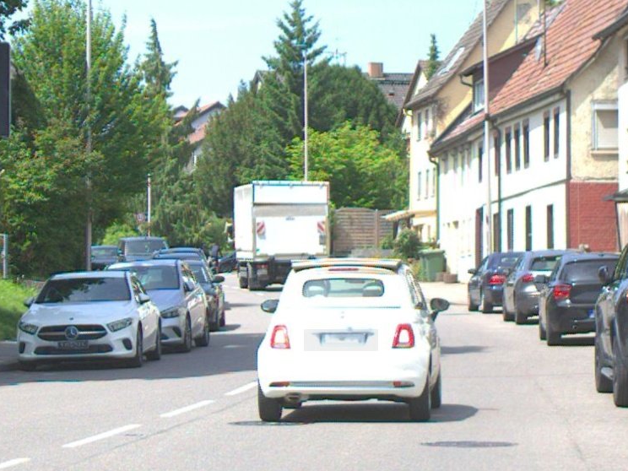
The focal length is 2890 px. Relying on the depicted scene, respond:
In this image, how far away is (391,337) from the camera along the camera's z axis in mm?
26542

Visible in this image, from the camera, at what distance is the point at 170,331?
139ft

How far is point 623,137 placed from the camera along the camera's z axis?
248ft

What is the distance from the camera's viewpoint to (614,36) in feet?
261

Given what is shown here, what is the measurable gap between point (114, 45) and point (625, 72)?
43.4ft

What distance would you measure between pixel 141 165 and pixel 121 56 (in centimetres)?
285

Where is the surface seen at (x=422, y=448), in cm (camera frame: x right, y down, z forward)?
(86, 168, 2296)

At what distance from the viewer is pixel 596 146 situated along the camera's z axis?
75507 millimetres

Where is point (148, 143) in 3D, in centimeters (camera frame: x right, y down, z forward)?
(-426, -234, 7461)

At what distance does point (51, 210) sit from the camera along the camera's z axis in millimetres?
71894

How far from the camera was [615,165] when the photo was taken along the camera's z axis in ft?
247

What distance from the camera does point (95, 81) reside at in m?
73.7

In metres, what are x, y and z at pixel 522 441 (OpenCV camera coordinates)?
(1.71, 1.68, 23.93)

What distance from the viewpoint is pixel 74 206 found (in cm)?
7216

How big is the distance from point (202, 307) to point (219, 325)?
60 centimetres
